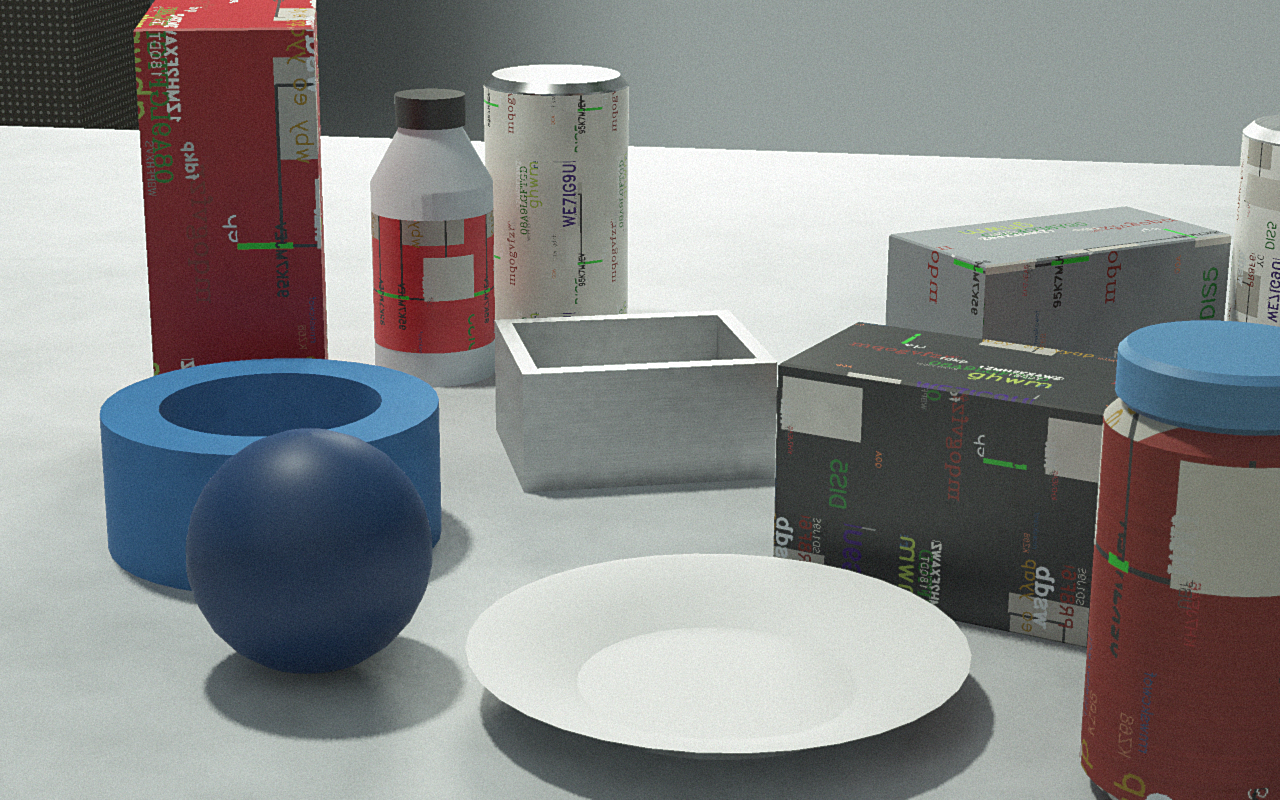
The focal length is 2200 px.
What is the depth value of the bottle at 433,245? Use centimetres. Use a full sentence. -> Along the camera's viewing axis, the bottle at 433,245 is 93.0 centimeters out.
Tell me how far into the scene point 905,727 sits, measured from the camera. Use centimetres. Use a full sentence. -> The distance between the lens and point 905,727 is 62.3 centimeters.
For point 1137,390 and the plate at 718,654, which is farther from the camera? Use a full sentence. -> Between point 1137,390 and the plate at 718,654, the object deeper in the scene is the plate at 718,654.
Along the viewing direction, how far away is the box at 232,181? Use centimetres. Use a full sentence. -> The camera is separated from the box at 232,181 by 81.2 centimeters.
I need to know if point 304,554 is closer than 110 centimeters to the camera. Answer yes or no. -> yes
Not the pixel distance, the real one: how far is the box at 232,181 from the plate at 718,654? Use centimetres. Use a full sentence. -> The box at 232,181 and the plate at 718,654 sit about 27.8 centimeters from each other.
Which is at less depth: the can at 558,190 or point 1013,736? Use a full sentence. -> In this photo, of the can at 558,190 and point 1013,736, the one closer to the camera is point 1013,736.
